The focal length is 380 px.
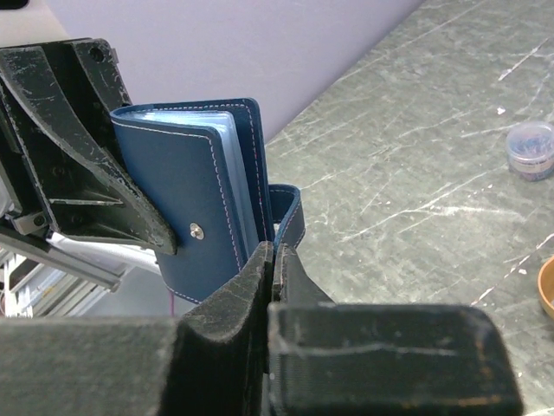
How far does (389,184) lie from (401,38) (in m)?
0.353

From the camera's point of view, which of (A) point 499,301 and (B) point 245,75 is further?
(B) point 245,75

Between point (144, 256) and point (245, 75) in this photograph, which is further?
point (245, 75)

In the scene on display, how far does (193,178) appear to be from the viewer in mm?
162

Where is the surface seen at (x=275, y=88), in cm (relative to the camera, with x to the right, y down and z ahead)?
(-0.2, -23.9, 75.5)

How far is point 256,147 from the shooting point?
161 mm

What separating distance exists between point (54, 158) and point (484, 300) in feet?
1.526

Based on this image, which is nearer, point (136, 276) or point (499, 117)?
point (499, 117)

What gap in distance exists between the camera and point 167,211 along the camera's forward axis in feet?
0.605

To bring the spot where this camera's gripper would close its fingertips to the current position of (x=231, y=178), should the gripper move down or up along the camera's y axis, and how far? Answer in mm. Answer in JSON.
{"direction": "up", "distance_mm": 30}

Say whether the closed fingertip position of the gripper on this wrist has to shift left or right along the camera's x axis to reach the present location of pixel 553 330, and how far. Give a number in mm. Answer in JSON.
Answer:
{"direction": "right", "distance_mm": 304}

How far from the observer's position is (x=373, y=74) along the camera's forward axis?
29.21 inches

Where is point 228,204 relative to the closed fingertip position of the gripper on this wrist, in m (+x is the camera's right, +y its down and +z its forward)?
(-0.021, -0.020, 0.007)

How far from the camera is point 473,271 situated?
468 millimetres

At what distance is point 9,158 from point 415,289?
1.504 ft

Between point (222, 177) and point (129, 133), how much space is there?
2.20 inches

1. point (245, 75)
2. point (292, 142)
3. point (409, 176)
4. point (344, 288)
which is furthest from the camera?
point (292, 142)

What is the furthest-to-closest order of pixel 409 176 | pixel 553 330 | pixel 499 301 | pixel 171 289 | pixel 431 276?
pixel 409 176, pixel 431 276, pixel 499 301, pixel 553 330, pixel 171 289

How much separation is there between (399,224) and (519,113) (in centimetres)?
24.7

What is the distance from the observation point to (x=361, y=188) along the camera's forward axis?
2.033 feet

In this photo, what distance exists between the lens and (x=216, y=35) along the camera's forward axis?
25.46 inches

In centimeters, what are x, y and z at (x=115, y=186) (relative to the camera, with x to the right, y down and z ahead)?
(-7.9, -1.0, 18.7)

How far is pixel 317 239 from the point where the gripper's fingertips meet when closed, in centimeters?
47.1

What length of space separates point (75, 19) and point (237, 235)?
547 millimetres

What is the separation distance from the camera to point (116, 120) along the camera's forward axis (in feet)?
0.575

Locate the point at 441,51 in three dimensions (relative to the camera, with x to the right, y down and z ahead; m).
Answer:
(0.307, -0.290, 0.680)

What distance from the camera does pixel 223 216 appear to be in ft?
0.528
